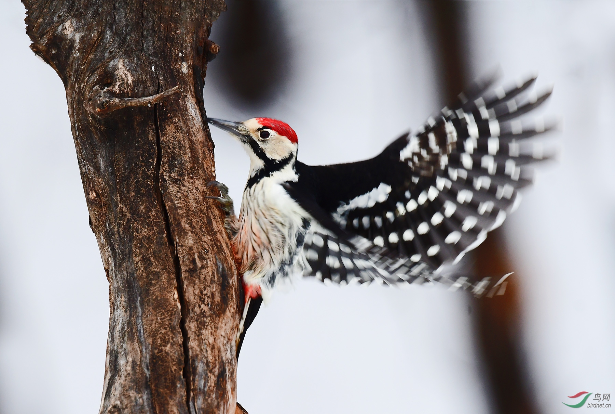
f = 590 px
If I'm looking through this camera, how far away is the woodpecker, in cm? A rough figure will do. The woodpecker sits 43 cm from the camera.
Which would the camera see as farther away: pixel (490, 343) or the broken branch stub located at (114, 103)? Ranking pixel (490, 343) and the broken branch stub located at (114, 103) by depth, the farther comes out as pixel (490, 343).
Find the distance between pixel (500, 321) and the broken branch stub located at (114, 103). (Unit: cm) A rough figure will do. The vector from pixel (500, 321) to the broken branch stub located at (114, 103) has a length of 35 cm.
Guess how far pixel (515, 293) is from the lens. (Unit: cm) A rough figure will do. From the lens, pixel (515, 293) is about 49 cm away.
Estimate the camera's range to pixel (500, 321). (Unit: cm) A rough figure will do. The z-distance from the camera to pixel (500, 321) is 49 cm.
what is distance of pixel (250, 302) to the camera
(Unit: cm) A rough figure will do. The depth of pixel (250, 302) is 42 cm.
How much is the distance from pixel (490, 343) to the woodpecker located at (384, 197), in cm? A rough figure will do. The actual distance between pixel (490, 343) and the woodpecker located at (384, 197) is close to 17 cm.
